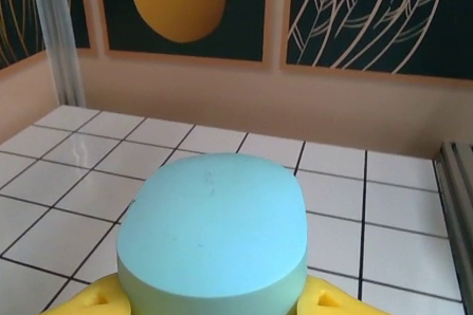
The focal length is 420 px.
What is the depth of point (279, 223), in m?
0.081
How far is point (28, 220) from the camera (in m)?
0.546
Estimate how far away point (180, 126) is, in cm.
77.5
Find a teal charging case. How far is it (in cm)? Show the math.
Pixel: (212, 236)
Opposite edges: (117, 264), (306, 264)
Size in pixels = 306 - 117 = 189 px
Real size ≈ 3.5 cm
Depth = focal length · real size / size in pixels = 420 · 3.5 / 189 = 7.8 cm
